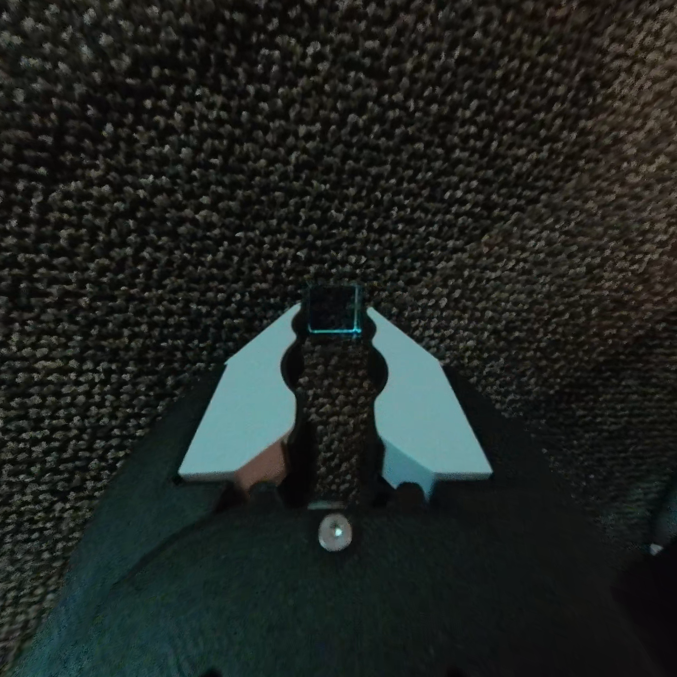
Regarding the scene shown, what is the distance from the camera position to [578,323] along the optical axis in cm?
18.9

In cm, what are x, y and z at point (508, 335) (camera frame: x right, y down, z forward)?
(10.9, -0.2, 18.2)

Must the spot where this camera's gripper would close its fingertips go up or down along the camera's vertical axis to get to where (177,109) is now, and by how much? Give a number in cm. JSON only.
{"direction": "up", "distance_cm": 8.3}

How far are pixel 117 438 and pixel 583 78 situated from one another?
0.313 meters

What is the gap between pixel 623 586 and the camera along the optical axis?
10.06 inches

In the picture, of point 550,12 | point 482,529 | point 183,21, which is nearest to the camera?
point 482,529

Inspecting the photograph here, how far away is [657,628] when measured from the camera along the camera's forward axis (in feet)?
0.763

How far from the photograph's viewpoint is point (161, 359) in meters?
0.146

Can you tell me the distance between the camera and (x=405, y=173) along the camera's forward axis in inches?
5.76

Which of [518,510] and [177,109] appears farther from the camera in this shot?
[177,109]

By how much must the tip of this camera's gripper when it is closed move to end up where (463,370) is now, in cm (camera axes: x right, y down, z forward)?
(8.0, 3.6, 3.0)

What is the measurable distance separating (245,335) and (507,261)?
15.7 cm

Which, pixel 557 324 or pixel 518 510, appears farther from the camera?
pixel 557 324

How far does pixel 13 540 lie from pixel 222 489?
0.193 metres

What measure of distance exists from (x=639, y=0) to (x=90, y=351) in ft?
1.082

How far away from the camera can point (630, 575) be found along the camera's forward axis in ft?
0.844

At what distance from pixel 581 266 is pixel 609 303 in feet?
0.118

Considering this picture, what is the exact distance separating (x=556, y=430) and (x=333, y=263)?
0.203m

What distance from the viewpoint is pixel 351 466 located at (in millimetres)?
184

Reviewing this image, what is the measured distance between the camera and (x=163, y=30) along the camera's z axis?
115 mm

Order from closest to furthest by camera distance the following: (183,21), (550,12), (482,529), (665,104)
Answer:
(482,529) < (183,21) < (550,12) < (665,104)

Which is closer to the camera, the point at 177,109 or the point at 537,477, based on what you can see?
the point at 537,477

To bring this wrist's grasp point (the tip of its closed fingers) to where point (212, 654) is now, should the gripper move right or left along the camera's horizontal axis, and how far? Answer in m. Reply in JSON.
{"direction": "left", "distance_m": 0.017}

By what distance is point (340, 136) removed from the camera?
136 millimetres

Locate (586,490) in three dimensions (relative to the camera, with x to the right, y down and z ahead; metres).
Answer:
(0.200, 0.122, 0.229)

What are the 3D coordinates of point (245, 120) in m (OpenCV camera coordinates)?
(-0.042, -0.098, 0.128)

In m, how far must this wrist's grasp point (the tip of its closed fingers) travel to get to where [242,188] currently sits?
0.074
